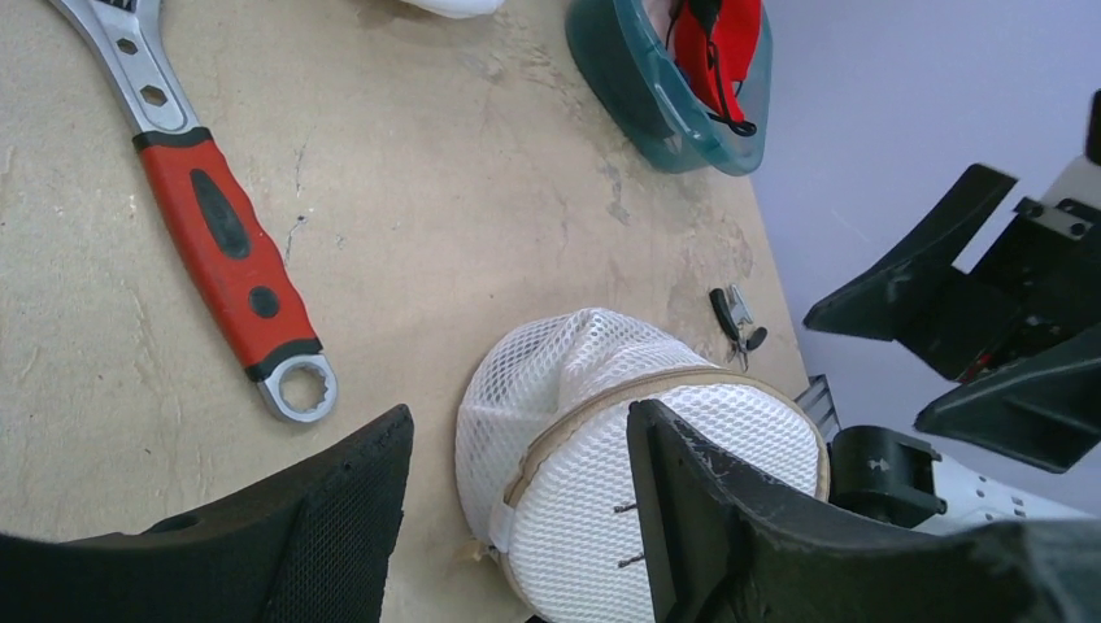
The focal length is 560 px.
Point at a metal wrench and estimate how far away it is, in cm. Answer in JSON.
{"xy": [227, 249], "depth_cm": 23.0}
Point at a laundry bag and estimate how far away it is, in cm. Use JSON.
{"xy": [583, 362], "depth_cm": 27.6}
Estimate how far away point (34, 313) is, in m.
0.19
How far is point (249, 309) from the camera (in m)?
0.23
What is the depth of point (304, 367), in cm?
25.0
